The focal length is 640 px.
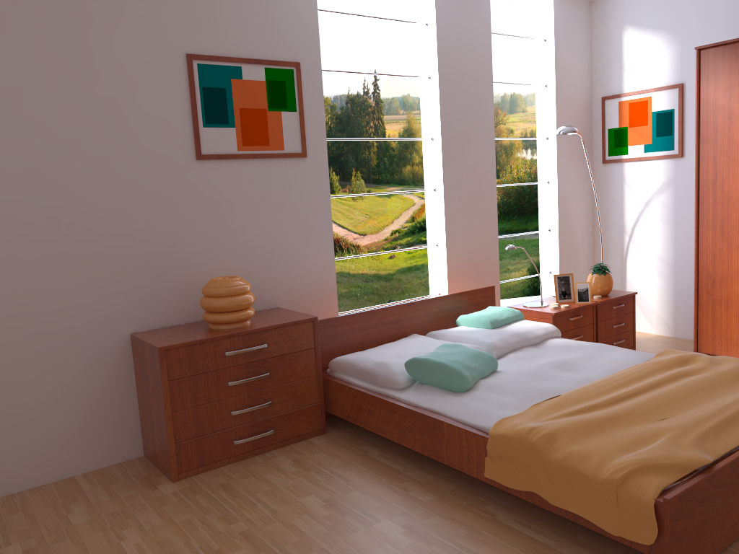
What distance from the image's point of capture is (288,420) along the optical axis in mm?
3183

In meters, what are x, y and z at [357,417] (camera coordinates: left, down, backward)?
(0.06, 0.69, -3.14)

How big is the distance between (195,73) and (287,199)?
31.5 inches

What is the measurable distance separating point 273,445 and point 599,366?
1.64 m

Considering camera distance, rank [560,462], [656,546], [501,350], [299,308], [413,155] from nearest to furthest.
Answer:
1. [656,546]
2. [560,462]
3. [501,350]
4. [299,308]
5. [413,155]

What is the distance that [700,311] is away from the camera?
4.17 metres

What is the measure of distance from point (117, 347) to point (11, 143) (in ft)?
3.33

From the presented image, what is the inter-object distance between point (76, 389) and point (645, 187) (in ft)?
13.5

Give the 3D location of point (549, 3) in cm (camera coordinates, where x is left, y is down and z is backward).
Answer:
(-134, -205, -478)

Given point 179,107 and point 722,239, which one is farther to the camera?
point 722,239

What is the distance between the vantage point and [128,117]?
119 inches

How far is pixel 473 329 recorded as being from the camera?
3.76m

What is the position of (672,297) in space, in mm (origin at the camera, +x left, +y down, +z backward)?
(-2270, 154, -4788)

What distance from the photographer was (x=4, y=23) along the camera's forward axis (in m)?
2.69

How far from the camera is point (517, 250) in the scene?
6.96 metres

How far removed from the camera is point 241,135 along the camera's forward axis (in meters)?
3.35

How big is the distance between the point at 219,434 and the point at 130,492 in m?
0.44

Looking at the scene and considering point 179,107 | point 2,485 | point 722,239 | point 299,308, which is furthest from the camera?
point 722,239

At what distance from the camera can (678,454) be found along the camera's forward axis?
2066 mm

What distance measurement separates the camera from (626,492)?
6.42ft

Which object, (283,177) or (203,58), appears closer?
(203,58)

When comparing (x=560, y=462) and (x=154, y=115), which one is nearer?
(x=560, y=462)

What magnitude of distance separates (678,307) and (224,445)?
3.51m
